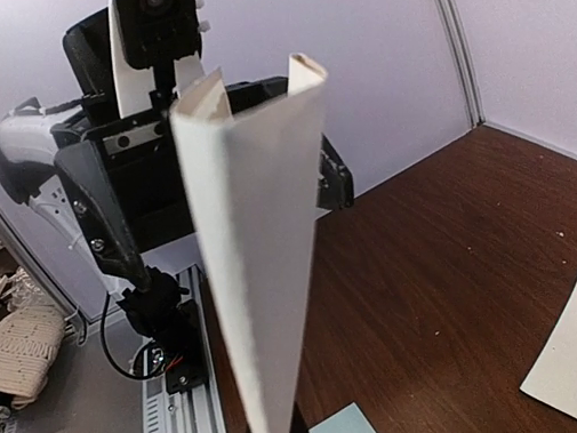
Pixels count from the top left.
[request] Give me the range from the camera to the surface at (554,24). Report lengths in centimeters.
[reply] Approximately 48.2 cm
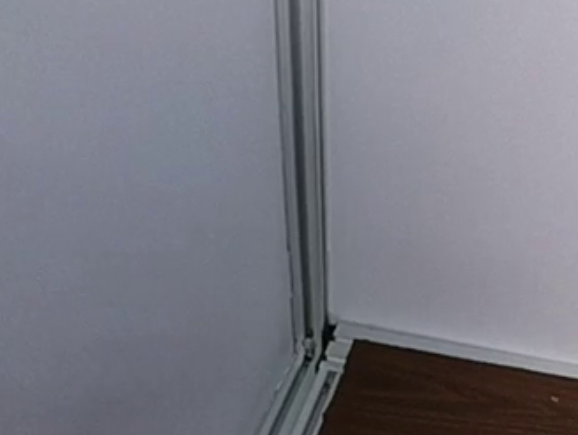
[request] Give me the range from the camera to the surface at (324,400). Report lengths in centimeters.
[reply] Approximately 51.3 cm
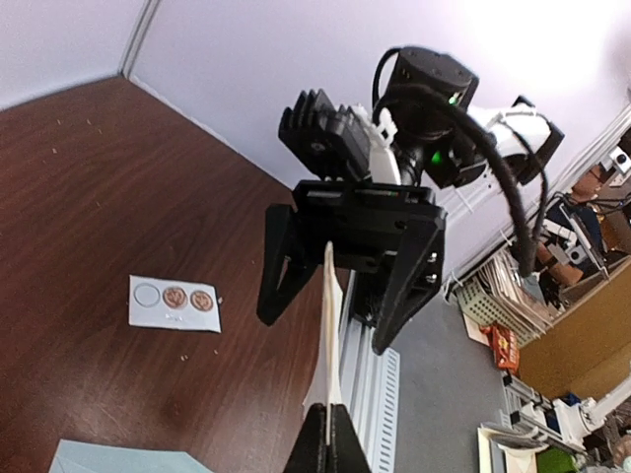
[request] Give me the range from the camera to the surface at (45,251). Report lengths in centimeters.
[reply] Approximately 29.8 cm
